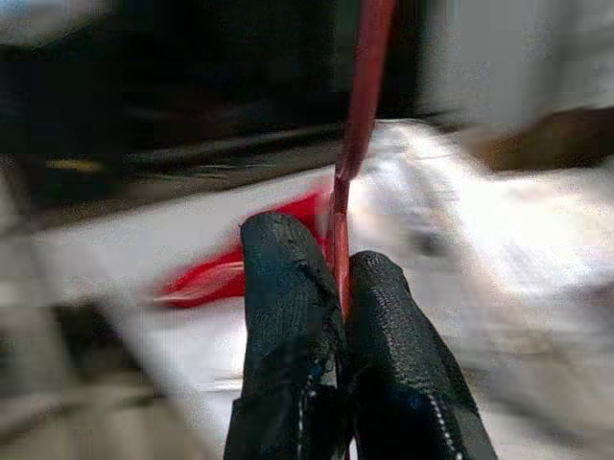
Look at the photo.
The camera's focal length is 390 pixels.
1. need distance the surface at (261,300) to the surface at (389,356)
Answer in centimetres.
2.3 centimetres
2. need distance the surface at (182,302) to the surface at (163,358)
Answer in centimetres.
6.5 centimetres
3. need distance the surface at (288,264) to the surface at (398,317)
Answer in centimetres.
2.2 centimetres
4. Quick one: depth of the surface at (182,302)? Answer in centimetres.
40.9 centimetres
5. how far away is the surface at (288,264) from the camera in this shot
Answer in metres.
0.071 metres
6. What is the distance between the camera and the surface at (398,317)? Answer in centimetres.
6.8 centimetres
